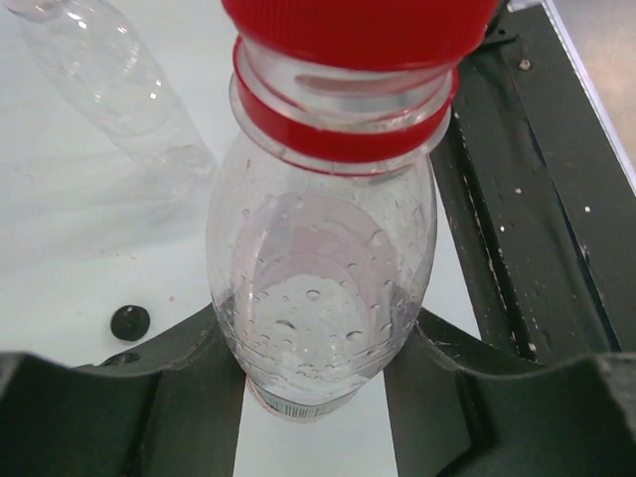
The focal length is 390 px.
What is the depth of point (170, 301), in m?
0.34
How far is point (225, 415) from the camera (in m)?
0.10
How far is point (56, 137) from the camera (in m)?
0.41
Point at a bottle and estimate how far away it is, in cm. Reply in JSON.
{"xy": [82, 44], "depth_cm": 21.7}
